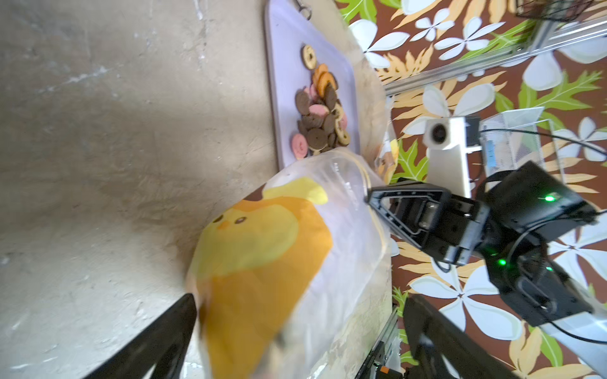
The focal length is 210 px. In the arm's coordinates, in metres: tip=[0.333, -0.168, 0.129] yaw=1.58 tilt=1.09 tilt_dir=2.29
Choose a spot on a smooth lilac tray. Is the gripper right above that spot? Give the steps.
Smooth lilac tray: at (291, 32)
Spot straight below the gripper: (175, 272)
Gap right in the image: about 0.123 m
Gap up in the image: about 0.276 m
Image right, in the arm's axes = (cos(yaw), sin(yaw)) = (cos(1.58), sin(1.58)) = (-0.009, 1.000)
Image up, in the arm's axes = (-sin(yaw), cos(yaw)) = (-1.000, -0.009)
Move = gap right * image right + gap up * image up = 0.123 * (-0.009, 1.000) + 0.276 * (-1.000, -0.009) = (-0.277, 0.121) m
Target = tip + move = (0.333, -0.168) + (-0.277, 0.121) = (0.056, -0.047) m
Length of the move = sqrt((-0.277)^2 + 0.121^2) = 0.302 m
Lined up (within 0.02 m)? 0.302 >= 0.02, so no
